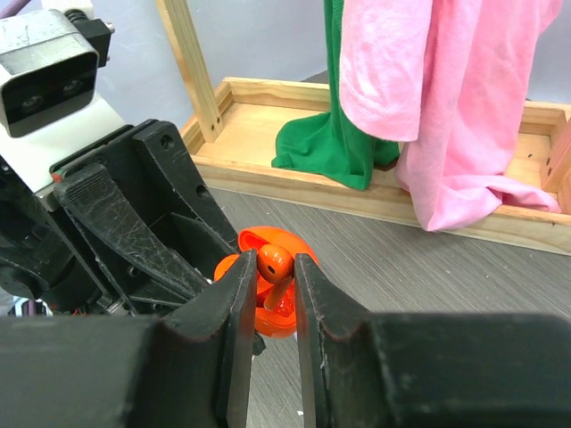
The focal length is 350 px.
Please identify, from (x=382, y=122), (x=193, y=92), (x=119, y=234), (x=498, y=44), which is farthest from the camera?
(x=193, y=92)

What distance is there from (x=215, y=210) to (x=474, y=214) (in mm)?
313

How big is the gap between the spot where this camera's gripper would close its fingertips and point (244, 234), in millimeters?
30

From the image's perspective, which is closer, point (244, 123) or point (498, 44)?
point (498, 44)

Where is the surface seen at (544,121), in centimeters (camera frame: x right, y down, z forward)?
(38.8, -14.2, 51.0)

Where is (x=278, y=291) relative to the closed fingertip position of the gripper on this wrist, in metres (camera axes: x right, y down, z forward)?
(0.001, 0.013, 0.001)

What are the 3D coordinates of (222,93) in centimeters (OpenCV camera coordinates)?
(-10.7, -23.1, 64.6)

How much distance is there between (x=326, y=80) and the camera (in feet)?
2.406

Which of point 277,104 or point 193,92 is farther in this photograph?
point 277,104

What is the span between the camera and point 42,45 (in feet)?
0.427

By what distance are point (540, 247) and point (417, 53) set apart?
331 mm

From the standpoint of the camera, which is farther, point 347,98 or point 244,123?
point 244,123

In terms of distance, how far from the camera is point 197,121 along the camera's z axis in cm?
58.6

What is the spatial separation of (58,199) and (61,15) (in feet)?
0.243

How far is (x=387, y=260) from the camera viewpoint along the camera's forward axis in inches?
16.95

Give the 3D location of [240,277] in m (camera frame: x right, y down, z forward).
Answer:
(-0.013, 0.019, 0.111)

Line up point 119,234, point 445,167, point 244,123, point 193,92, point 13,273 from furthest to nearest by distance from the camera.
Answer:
point 244,123 > point 193,92 > point 445,167 > point 13,273 > point 119,234

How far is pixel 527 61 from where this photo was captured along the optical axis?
0.404 m

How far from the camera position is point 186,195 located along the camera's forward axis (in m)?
0.186

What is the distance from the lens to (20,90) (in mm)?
129

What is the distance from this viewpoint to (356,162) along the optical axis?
429 millimetres

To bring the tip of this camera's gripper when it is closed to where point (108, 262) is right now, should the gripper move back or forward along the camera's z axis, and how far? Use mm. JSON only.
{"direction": "forward", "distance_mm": 28}

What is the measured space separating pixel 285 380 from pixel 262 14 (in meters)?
0.629

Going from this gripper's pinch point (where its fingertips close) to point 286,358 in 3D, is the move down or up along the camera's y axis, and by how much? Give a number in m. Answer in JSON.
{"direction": "down", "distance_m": 0.130}

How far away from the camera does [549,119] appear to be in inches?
19.90

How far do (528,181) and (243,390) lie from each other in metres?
0.529

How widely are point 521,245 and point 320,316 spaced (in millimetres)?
438
